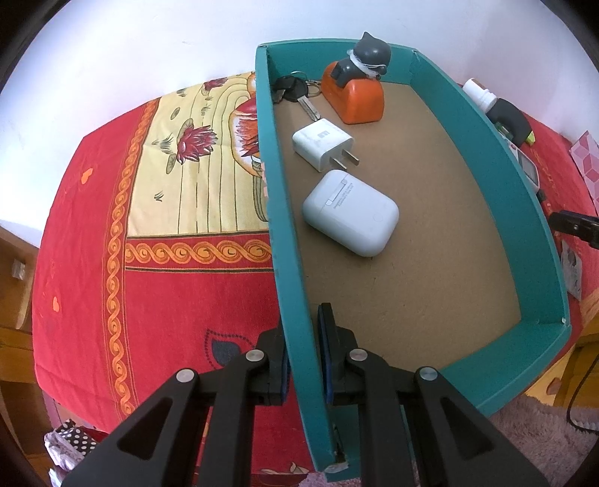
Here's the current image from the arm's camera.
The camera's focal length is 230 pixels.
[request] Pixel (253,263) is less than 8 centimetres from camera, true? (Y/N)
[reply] N
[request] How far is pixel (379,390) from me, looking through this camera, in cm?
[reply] Maybe 5.9 centimetres.
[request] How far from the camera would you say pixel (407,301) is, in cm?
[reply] Estimated at 13.1 centimetres.
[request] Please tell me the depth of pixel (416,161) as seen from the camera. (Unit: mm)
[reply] About 168 millimetres from the camera.
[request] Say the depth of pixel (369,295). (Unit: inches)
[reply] Its depth is about 5.3 inches.
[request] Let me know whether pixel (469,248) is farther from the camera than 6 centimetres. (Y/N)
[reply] Y
